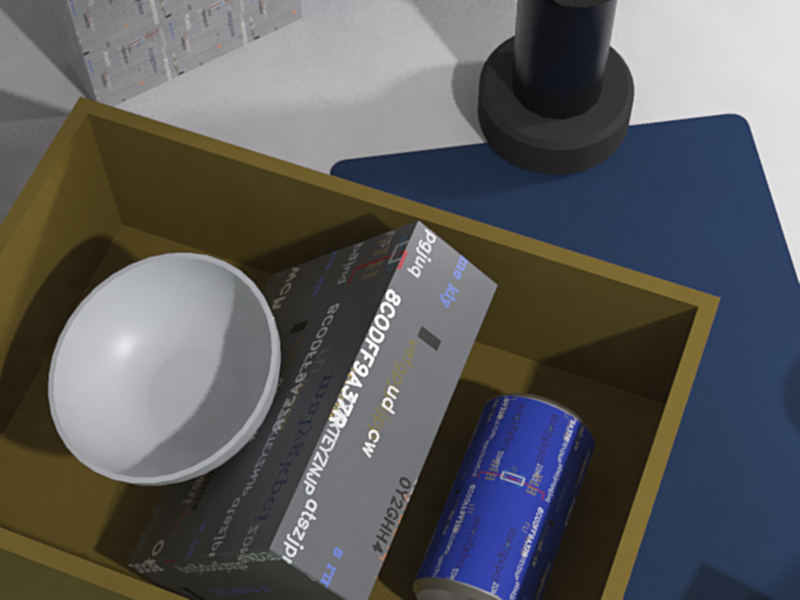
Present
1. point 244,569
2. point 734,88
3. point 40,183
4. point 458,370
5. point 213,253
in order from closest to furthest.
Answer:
point 244,569
point 458,370
point 40,183
point 213,253
point 734,88

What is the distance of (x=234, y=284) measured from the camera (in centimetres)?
80.5

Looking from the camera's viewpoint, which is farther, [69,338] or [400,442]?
[69,338]

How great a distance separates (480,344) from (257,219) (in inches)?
6.10

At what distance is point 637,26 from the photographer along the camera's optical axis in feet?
3.43

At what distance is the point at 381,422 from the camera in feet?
2.45

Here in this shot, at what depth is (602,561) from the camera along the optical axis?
2.779ft

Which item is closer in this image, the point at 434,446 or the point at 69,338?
the point at 69,338

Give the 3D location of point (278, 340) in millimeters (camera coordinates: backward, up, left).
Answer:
(-776, -21, 63)

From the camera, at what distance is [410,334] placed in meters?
0.77

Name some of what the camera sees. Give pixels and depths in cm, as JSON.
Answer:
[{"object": "box", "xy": [328, 428], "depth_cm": 72.8}]

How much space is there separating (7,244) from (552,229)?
34.2 cm

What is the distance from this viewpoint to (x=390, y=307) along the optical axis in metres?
0.76

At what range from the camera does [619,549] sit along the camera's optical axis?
72.7 centimetres

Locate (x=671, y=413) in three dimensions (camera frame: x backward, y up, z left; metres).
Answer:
(-0.763, -0.057, -0.137)

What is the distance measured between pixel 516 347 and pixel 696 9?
0.31 meters

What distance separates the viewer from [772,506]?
86.5cm

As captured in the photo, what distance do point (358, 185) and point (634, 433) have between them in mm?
220
